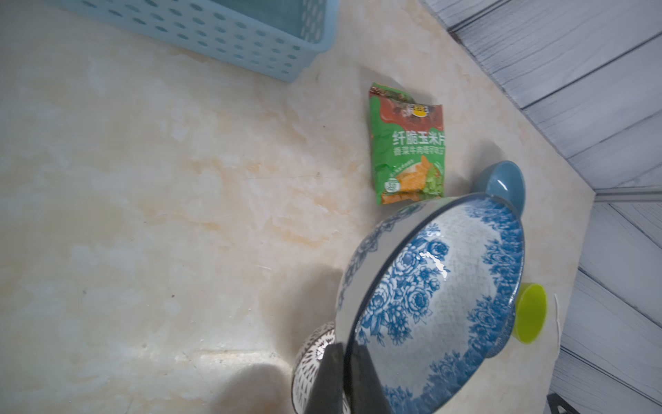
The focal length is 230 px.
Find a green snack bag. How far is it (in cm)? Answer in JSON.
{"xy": [408, 147], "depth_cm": 30.1}
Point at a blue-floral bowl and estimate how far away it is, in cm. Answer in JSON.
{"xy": [441, 297], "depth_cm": 15.0}
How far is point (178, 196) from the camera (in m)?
0.23
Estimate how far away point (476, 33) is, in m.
0.35
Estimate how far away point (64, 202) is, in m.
0.20
